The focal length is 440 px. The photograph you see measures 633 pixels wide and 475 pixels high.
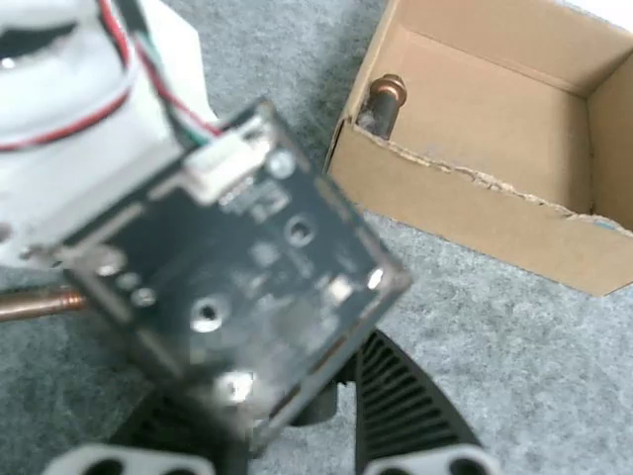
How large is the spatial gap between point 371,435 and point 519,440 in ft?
0.384

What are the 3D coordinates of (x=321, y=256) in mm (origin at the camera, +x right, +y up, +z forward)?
(-1, -3, 79)

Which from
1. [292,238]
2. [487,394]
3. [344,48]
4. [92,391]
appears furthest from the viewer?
[344,48]

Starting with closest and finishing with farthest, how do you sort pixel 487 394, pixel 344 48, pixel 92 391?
1. pixel 92 391
2. pixel 487 394
3. pixel 344 48

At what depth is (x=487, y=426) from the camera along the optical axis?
0.173 m

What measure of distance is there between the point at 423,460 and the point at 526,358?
0.445ft

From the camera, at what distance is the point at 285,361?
0.076m

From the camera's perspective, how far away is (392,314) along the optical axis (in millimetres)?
188

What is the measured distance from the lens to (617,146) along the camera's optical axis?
0.813 ft

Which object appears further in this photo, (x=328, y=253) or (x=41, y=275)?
(x=41, y=275)

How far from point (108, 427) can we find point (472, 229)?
6.34 inches

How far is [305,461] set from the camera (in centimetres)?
15.4

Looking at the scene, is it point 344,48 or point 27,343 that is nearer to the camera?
point 27,343

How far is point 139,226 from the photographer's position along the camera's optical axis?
71 mm

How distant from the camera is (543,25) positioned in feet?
0.873

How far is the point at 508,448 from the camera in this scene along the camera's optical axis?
171 millimetres

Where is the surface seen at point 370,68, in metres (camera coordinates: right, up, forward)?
(0.017, 0.070, 0.185)

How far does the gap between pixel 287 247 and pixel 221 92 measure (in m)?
0.176

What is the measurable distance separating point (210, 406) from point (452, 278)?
15.2 cm

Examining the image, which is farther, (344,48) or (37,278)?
(344,48)

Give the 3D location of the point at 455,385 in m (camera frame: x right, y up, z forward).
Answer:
(0.051, -0.059, 0.178)

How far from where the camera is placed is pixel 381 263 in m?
0.082

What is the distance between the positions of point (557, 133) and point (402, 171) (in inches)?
5.83
